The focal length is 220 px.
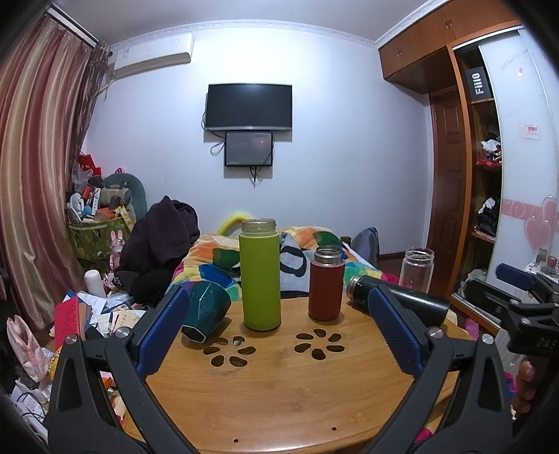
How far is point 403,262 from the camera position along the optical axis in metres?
0.373

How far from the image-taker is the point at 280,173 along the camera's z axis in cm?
184.4

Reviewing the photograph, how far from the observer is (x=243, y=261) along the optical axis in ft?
1.042

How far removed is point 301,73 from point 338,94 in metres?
0.406

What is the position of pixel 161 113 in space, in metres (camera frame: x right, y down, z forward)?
(-1.069, -1.015, 1.537)

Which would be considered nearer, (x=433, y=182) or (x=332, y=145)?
(x=332, y=145)

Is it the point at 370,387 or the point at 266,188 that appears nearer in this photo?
the point at 370,387

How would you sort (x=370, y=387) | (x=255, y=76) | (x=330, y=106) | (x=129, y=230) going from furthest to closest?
(x=330, y=106) > (x=255, y=76) > (x=129, y=230) > (x=370, y=387)

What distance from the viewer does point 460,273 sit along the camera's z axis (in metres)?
1.179

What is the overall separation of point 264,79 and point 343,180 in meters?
1.209

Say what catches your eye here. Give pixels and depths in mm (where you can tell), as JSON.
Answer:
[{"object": "dark teal cup", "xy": [206, 311], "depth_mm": 294}, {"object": "clear glass cup", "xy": [416, 269]}, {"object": "black cup", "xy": [402, 299]}, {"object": "dark red cup", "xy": [326, 284], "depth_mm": 341}, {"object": "tall green cup", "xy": [260, 276], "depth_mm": 315}, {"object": "round wooden table", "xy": [280, 391], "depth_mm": 201}]

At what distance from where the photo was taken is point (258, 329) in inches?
12.86

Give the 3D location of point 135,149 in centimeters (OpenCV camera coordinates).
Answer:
(-133.7, -70.2, 156.1)

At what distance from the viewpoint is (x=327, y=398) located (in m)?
0.185

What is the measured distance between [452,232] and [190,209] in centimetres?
246.5

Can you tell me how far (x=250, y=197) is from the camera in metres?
1.852

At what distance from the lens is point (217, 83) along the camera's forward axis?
4.951 ft

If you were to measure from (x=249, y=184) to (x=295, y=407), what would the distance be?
1.763 meters
